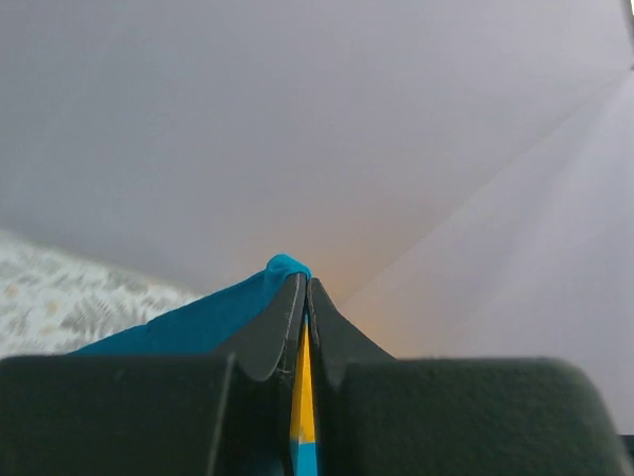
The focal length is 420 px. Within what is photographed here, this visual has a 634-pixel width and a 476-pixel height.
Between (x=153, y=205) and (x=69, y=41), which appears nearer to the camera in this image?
(x=69, y=41)

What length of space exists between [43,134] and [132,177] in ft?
0.458

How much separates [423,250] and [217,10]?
749 millimetres

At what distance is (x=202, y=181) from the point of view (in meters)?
0.728

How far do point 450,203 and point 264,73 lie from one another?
1.961ft

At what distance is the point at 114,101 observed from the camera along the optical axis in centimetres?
58.1

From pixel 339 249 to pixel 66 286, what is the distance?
0.575 m

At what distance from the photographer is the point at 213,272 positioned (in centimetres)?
90.1

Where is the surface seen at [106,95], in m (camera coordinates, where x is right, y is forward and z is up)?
(-0.295, 0.572, 0.201)

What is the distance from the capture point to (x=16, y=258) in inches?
24.52

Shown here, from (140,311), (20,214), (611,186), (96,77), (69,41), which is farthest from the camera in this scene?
(611,186)

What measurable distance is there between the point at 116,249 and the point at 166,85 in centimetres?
33.1

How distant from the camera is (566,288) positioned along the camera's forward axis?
33.30 inches

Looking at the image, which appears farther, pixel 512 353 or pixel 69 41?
pixel 512 353

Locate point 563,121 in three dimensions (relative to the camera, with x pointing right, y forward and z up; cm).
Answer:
(56.7, 96.1, 26.8)

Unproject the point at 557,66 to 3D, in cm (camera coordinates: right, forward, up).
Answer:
(48.7, 84.5, 34.8)

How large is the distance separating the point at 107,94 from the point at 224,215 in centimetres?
30.1

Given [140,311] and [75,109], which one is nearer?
[75,109]

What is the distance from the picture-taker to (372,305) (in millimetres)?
1123

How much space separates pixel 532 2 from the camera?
72.3 centimetres

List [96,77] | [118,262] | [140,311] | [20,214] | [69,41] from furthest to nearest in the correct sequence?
1. [118,262]
2. [140,311]
3. [20,214]
4. [96,77]
5. [69,41]

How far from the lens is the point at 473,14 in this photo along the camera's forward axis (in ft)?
2.285

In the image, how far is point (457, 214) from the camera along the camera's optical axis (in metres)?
1.053
